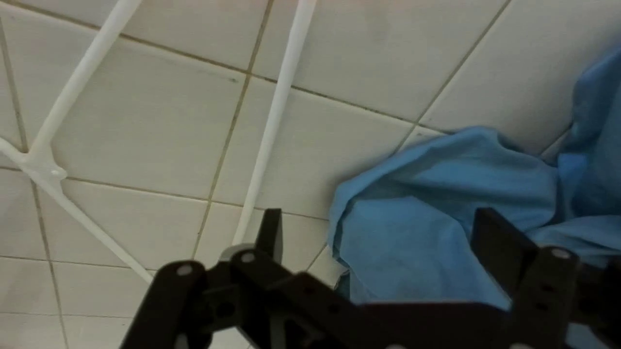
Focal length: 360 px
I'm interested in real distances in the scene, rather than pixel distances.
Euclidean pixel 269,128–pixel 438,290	15.3 cm
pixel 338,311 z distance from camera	8.4 cm
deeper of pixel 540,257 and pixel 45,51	Pixel 45,51
